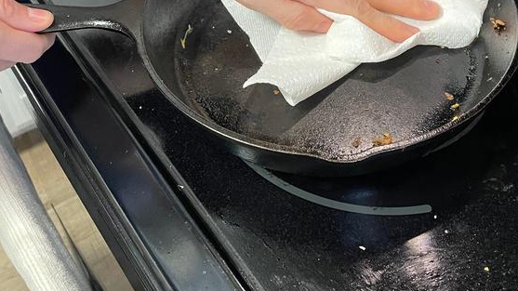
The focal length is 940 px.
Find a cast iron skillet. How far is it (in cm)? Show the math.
Location: (335, 112)
Endpoints: (48, 30), (502, 85)
Size in the image = √((502 − 48)² + (85 − 30)²) = 457 px
True size ≈ 31.7 cm
Depth = focal length × true size ÷ size in the image = 940 × 31.7 ÷ 457 = 65.2 cm
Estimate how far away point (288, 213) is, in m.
0.584
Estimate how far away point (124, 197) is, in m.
0.601
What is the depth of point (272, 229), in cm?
57.6
